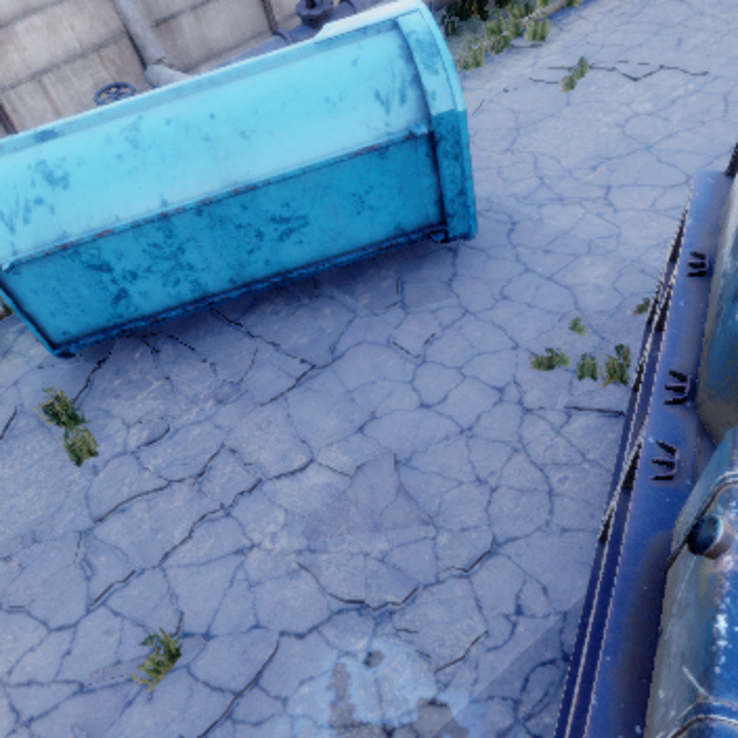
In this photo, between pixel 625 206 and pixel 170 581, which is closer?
pixel 170 581

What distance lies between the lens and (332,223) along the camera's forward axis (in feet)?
26.5

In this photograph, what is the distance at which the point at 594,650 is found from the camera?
137 inches

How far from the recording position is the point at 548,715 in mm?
4778

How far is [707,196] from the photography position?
16.5ft

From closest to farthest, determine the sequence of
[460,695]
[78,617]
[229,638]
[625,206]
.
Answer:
[460,695] < [229,638] < [78,617] < [625,206]

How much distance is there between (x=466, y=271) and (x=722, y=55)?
653 centimetres

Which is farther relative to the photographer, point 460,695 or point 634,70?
point 634,70

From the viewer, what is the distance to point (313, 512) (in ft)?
21.2

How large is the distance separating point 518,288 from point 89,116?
17.5ft

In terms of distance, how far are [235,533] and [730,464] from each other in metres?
5.06

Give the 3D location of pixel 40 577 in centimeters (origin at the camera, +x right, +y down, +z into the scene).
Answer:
(-332, 213, 671)

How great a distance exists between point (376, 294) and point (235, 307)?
6.47ft

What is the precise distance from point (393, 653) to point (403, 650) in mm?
88

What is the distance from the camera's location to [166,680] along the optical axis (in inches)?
222

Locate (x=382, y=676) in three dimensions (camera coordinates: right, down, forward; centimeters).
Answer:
(11, 248, 526)

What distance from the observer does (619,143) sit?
1013 cm

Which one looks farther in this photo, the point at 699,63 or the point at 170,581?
the point at 699,63

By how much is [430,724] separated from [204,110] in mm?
6505

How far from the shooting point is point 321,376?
7968mm

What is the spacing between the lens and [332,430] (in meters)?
7.25

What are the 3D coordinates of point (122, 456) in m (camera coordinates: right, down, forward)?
(-2.86, 1.03, 7.76)

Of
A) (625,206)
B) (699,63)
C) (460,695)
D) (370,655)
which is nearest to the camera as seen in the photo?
(460,695)
